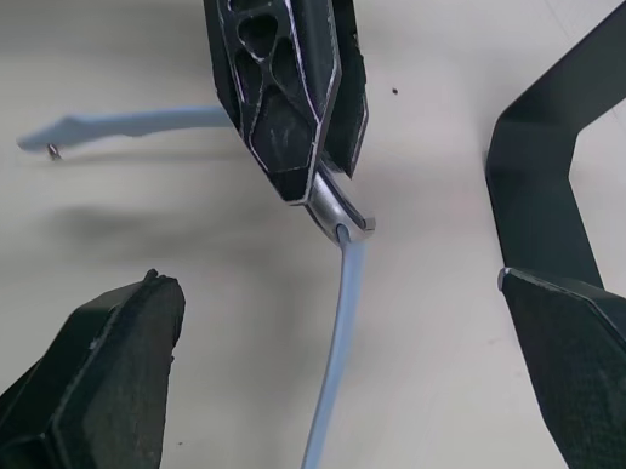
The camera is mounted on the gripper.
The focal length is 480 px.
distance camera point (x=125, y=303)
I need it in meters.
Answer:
0.073
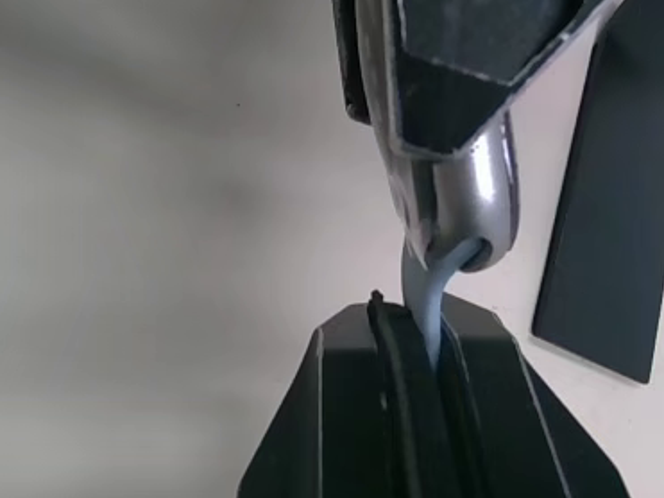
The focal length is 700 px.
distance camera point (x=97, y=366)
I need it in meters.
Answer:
0.116
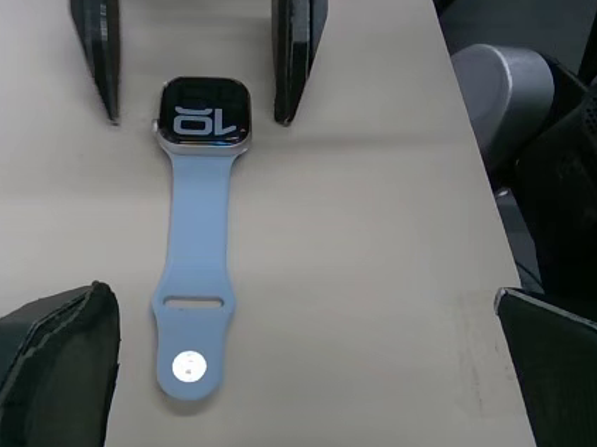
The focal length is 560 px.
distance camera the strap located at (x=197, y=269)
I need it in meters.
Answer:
0.184
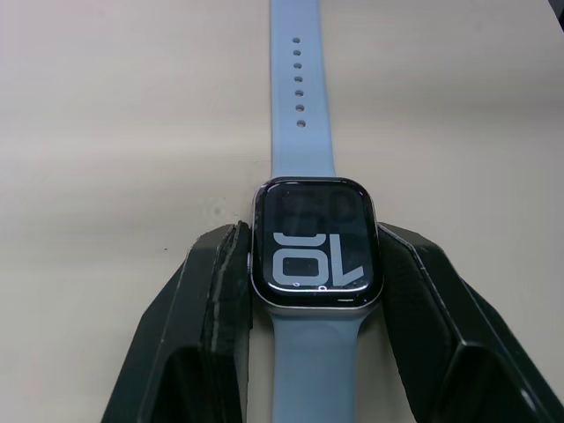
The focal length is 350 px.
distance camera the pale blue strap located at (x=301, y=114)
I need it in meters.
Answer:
0.129
